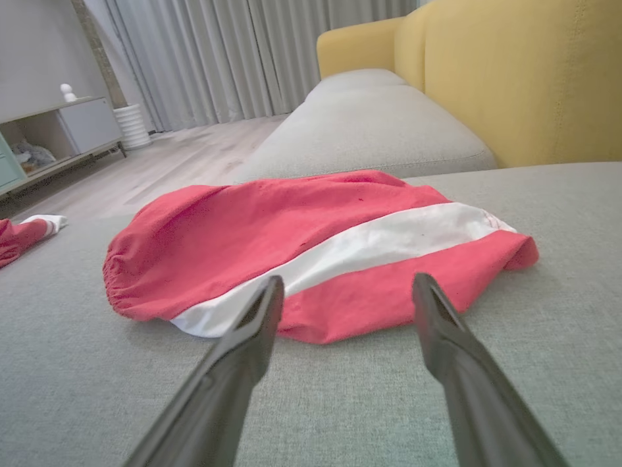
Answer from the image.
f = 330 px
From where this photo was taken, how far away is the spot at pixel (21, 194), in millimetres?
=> 2400 millimetres
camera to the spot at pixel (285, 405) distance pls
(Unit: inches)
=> 6.8 inches
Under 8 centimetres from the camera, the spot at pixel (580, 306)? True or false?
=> false
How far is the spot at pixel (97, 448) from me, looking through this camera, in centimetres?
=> 17.6 centimetres
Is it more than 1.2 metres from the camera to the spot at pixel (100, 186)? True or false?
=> true
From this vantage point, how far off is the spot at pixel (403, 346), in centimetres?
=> 18.6 centimetres
